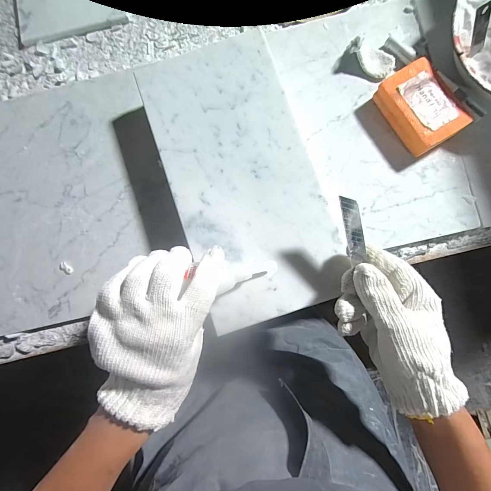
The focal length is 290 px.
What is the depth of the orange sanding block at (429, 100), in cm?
33.2
